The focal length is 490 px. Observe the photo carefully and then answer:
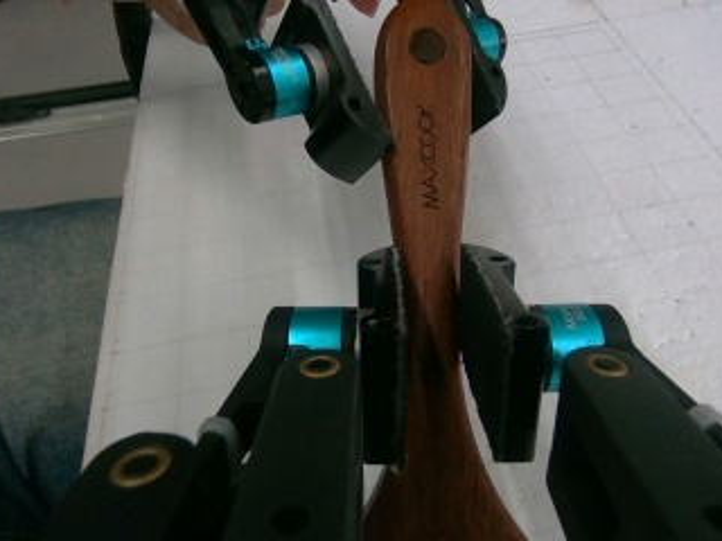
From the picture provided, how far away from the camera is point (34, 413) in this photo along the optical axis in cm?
25.5

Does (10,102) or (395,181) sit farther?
(10,102)

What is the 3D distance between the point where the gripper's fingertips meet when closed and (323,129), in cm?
4.5

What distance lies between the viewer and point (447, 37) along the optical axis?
100 millimetres

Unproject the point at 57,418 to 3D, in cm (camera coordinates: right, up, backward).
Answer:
(-15.5, -7.6, -25.6)

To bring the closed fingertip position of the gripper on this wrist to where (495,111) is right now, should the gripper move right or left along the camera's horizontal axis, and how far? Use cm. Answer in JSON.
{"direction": "right", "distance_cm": 2.3}

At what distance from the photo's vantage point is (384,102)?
0.098 m

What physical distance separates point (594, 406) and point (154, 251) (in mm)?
175

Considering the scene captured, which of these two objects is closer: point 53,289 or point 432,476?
point 432,476

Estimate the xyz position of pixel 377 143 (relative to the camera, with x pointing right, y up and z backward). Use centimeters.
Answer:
(0.3, 2.5, -9.6)

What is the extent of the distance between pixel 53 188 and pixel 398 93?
51.85 inches

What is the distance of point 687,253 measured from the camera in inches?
6.72

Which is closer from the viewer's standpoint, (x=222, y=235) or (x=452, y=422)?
(x=452, y=422)

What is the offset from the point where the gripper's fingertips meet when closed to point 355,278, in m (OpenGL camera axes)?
(-0.016, 0.003, -0.066)

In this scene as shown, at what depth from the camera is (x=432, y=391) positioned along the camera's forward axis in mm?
88

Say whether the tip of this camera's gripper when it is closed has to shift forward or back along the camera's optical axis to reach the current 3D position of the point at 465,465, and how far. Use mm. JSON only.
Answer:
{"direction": "back", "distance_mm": 27}

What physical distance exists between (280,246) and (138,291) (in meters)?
0.054

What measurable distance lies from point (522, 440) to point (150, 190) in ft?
0.622

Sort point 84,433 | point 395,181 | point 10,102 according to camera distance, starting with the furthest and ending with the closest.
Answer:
point 10,102 > point 84,433 > point 395,181

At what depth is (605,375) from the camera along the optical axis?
63mm

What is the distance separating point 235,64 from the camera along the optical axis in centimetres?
11.6

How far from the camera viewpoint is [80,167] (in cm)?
121.1

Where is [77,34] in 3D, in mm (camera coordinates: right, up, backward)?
(-879, 734, -1551)

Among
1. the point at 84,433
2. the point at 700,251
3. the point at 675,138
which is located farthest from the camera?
the point at 84,433

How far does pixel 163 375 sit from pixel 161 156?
0.354 ft

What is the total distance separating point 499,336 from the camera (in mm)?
73

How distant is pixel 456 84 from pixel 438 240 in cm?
3.3
